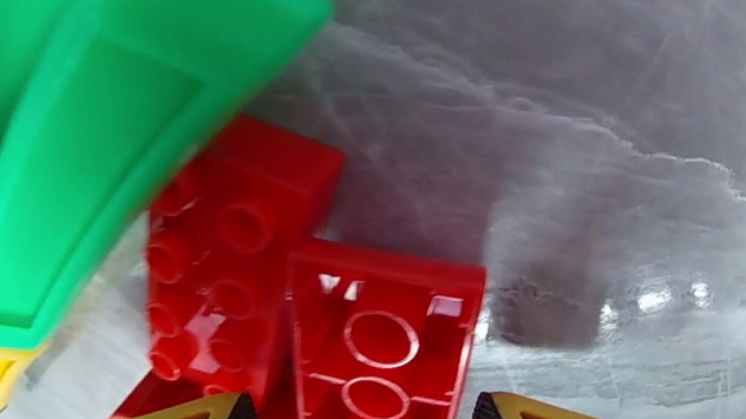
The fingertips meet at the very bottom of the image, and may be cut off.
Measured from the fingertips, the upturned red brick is 1.8 centimetres away.
